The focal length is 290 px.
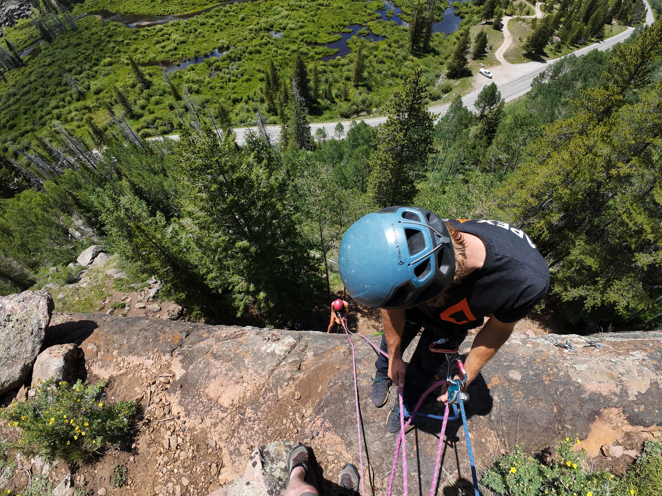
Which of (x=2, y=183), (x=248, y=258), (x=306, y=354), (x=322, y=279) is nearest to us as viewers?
(x=306, y=354)

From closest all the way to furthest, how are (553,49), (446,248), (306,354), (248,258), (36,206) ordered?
1. (446,248)
2. (306,354)
3. (248,258)
4. (36,206)
5. (553,49)

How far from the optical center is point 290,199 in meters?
12.7

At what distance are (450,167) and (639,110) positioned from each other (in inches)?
1260

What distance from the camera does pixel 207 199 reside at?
386 inches

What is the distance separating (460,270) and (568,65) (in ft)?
245

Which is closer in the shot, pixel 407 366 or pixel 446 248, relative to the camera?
pixel 446 248

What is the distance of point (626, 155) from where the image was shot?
13.3 meters

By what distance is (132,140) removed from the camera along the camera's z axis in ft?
222

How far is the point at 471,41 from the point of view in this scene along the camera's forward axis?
7908 centimetres

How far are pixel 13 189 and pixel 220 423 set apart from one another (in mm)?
88970

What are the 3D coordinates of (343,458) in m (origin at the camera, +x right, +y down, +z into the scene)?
(0.19, 3.34, 4.50)

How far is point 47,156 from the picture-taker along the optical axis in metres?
67.7

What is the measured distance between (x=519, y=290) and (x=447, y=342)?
4.50 feet

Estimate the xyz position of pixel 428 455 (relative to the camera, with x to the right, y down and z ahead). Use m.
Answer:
(1.47, 3.14, 4.31)

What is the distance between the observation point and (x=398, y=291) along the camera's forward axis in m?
2.59

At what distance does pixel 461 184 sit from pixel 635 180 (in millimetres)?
20271

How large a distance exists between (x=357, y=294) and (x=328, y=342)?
409cm

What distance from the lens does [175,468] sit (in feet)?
15.4

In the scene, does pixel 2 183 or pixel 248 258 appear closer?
pixel 248 258

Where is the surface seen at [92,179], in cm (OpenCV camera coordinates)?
(-3515, -1009, 4256)

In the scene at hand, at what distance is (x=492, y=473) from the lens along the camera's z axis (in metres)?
3.64

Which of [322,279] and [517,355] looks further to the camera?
[322,279]
